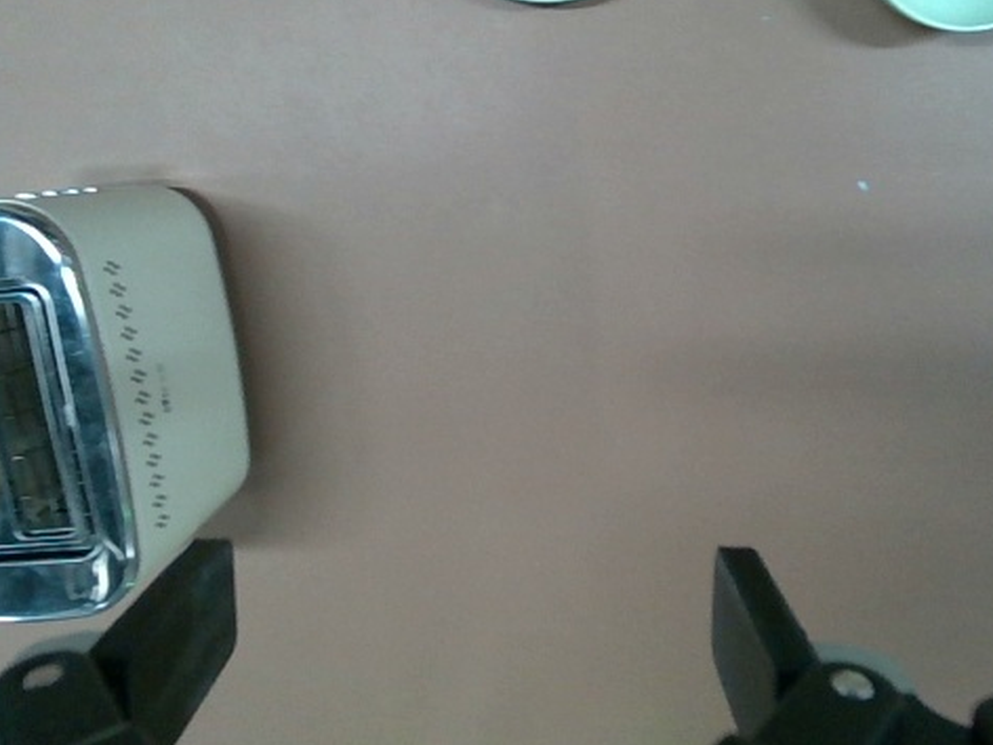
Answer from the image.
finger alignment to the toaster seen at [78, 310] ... 9.3in left, 0.9in up
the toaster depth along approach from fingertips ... 11.2in
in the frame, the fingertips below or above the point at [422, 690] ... above
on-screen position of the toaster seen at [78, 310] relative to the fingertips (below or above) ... above
